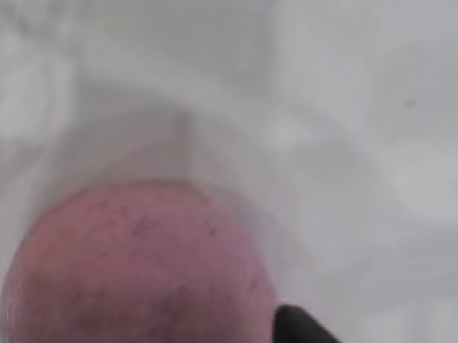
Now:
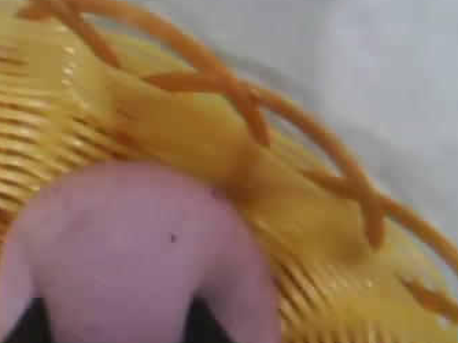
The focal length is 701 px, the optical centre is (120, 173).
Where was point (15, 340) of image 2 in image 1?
on the gripper
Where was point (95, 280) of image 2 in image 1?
out of view
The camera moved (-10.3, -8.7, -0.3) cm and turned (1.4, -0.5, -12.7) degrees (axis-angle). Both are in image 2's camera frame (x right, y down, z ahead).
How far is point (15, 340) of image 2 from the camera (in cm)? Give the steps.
Same point in image 1: it moves with the camera, so can't triangulate
Estimated depth ≈ 10.4 cm
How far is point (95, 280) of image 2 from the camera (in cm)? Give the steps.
Same point in image 1: out of view, so can't triangulate
Estimated depth ≈ 10.7 cm
